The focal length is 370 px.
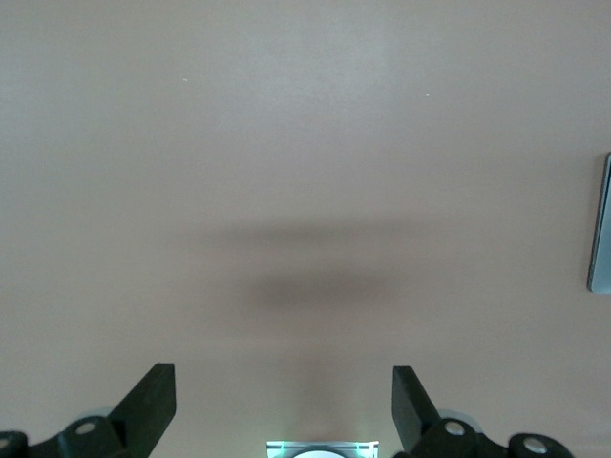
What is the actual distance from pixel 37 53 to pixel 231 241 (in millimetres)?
364

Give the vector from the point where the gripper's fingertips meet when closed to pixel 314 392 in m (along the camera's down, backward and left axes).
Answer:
(0.205, -0.454, -0.021)

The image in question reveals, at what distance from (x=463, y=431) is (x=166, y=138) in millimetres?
522

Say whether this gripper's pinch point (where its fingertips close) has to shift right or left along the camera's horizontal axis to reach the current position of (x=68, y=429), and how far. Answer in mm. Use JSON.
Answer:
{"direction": "left", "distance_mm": 56}

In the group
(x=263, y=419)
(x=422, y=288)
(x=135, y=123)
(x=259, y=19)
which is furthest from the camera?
(x=263, y=419)

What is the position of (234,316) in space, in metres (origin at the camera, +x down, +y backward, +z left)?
(0.132, -0.588, 0.118)

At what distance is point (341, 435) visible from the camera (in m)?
0.64

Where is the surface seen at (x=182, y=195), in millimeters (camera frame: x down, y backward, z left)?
(-56, -542, 184)

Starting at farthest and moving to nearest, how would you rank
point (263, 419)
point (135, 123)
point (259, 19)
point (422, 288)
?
point (263, 419) > point (422, 288) > point (135, 123) > point (259, 19)

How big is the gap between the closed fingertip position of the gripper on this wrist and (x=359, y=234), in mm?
399

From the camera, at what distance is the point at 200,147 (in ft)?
1.72

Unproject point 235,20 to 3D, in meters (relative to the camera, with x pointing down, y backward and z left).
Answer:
(-0.280, -0.483, 0.096)

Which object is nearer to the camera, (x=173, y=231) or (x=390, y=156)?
(x=390, y=156)

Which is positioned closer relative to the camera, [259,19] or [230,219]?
[259,19]

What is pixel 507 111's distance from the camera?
502mm

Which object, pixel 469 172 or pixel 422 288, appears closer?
pixel 469 172

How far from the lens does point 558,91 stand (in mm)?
494

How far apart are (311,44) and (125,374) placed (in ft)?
1.95

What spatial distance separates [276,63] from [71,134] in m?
0.31

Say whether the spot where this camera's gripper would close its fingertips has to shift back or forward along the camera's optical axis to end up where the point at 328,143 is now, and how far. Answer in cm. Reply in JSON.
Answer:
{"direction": "forward", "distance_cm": 35.5}

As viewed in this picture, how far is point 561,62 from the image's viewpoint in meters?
0.49

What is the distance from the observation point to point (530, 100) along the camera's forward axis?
49.8 centimetres

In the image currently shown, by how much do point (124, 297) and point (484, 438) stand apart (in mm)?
590

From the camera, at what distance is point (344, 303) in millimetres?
578

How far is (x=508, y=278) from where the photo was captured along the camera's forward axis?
560 mm

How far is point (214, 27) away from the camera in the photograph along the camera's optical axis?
485 millimetres

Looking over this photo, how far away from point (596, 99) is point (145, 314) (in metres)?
0.73
